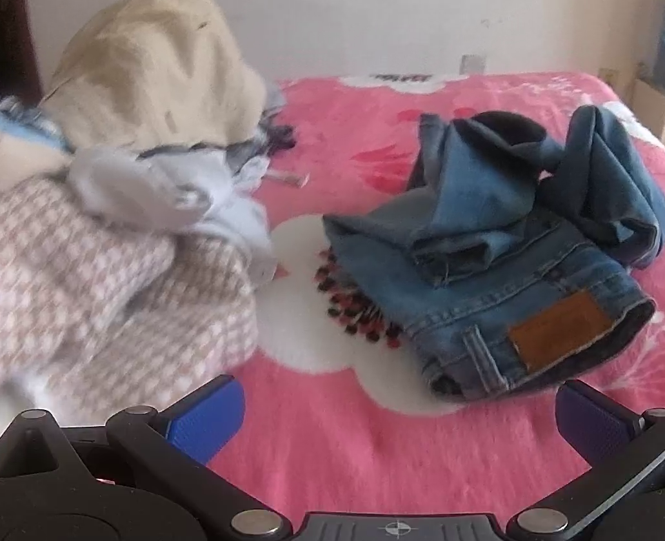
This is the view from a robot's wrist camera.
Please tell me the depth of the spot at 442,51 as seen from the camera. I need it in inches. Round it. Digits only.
61

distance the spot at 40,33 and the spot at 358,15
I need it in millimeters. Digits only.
1244

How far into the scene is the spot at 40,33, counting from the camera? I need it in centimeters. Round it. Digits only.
146

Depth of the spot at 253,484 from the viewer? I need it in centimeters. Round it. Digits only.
27

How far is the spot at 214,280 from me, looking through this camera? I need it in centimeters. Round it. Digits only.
33

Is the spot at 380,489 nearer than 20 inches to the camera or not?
Yes

